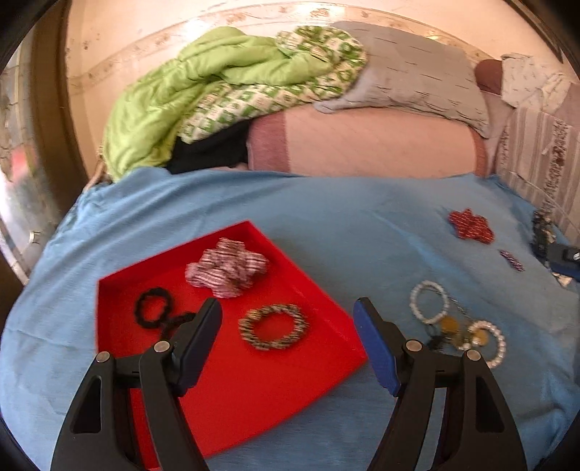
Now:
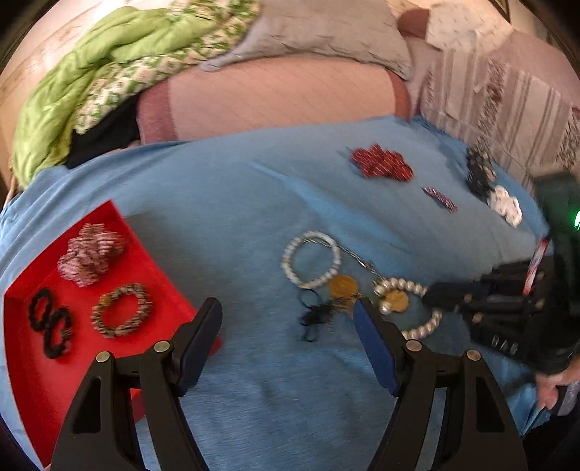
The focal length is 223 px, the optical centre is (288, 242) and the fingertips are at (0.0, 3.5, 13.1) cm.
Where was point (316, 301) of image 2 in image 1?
[434, 333]
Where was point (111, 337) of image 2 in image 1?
[265, 349]
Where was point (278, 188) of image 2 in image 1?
[398, 240]
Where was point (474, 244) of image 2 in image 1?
[533, 300]
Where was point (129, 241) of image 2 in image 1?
[272, 264]
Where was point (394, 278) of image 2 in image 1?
[481, 321]
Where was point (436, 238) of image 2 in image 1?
[508, 293]
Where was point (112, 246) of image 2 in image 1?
[261, 266]
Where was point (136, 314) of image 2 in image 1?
[294, 331]
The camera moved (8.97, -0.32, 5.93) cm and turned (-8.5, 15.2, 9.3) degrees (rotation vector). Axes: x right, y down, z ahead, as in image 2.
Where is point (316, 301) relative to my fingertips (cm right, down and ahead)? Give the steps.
Same point in image 1: (434, 333)
Lens distortion: too large to triangulate
Depth ≈ 17.5 cm
Right of the camera ≈ 2.3 cm
Down from the camera ≈ 4.9 cm
From the fingertips = (right, down, depth) - fingertips = (2.3, 4.9, 17.5) - (0.0, 3.5, 13.1) = (2.3, 1.4, 4.4) cm
Is that point where the fingertips would close? no
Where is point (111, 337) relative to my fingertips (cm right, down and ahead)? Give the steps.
Same point in image 1: (265, 349)
Lens distortion: too large to triangulate
Depth ≈ 12.7 cm
Right of the camera ≈ -14.5 cm
Down from the camera ≈ 7.8 cm
From the fingertips = (right, down, depth) - fingertips = (-14.5, 7.8, 12.7) - (0.0, 3.5, 13.1) = (-14.5, 4.3, -0.4) cm
Is that point where the fingertips would close? no
